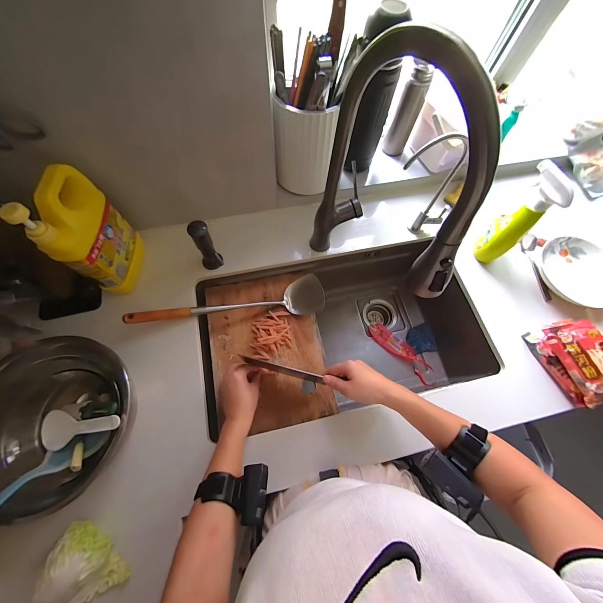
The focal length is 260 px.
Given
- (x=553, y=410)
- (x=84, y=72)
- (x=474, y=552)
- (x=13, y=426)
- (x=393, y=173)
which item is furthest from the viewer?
(x=393, y=173)

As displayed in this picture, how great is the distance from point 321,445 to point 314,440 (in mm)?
16

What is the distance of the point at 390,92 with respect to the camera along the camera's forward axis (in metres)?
0.508

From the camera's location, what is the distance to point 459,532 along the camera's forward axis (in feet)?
0.659

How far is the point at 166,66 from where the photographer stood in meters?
0.543

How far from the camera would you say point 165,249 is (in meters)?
0.623

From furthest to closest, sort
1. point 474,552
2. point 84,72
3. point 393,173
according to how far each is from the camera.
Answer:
point 393,173
point 84,72
point 474,552

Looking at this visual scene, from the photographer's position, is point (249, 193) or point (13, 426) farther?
point (249, 193)

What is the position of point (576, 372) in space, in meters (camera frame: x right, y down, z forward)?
(0.531, 0.137, 0.498)

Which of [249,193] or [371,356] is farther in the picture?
[371,356]

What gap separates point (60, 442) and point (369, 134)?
2.703ft

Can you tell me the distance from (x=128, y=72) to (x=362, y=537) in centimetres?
82.0

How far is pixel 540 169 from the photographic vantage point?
46.7 centimetres

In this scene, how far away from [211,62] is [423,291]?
2.175 feet

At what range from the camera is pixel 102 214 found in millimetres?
465

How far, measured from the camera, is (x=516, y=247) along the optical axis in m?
0.629

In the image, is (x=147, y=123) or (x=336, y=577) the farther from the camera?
(x=147, y=123)

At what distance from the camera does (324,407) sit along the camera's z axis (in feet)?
1.783

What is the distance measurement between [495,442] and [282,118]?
2.056 ft

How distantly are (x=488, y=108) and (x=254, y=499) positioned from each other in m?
0.504

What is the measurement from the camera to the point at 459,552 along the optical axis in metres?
0.186

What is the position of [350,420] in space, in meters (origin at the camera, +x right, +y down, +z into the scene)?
(0.095, 0.231, 0.504)

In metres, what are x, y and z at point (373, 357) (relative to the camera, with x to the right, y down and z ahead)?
(0.209, 0.163, 0.754)
